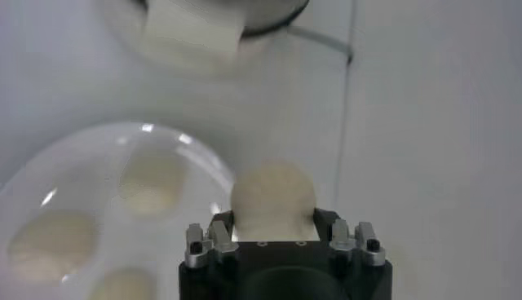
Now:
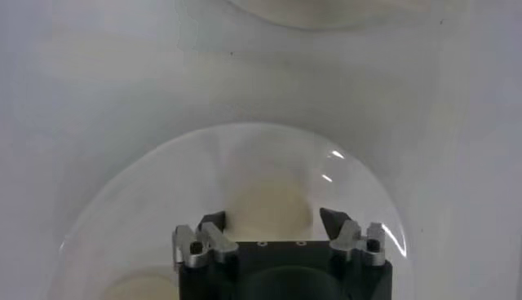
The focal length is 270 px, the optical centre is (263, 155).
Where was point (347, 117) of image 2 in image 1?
[212, 129]
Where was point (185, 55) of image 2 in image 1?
[108, 81]
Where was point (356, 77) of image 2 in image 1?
[219, 106]
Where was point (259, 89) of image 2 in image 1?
[155, 106]
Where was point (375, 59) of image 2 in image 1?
[232, 96]
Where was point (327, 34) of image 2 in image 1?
[202, 79]
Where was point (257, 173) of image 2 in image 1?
[147, 155]
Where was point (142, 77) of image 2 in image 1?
[77, 90]
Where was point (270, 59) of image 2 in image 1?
[163, 90]
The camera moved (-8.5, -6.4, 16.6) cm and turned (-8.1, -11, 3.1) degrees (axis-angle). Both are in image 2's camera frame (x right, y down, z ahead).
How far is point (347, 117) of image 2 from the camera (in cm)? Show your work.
Match in image 1: (212, 129)
Lens distortion: small
Without the rotation = (212, 129) rotated by (8.1, 11, -3.1) degrees = (262, 92)
Disparity in x = 262 - 347 = -85 px
Pixels from centre = 262 - 263 = -1 px
Depth = (focal length · move right - pixels from centre · move ahead) / disparity = (270 · (-8.5) - (-1) · 16.6) / (-85) = (-2295 - (-16.6)) / (-85) = -2278.4 / (-85) = 26.8 cm
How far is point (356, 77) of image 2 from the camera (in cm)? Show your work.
Match in image 1: (219, 106)
Lens distortion: small
Without the rotation = (219, 106) rotated by (8.1, 11, -3.1) degrees = (267, 67)
Disparity in x = 267 - 356 = -89 px
Pixels from centre = 267 - 263 = 4 px
Depth = (focal length · move right - pixels from centre · move ahead) / disparity = (270 · (-8.5) - 4 · 16.6) / (-89) = (-2295 - 66.4) / (-89) = -2361.4 / (-89) = 26.5 cm
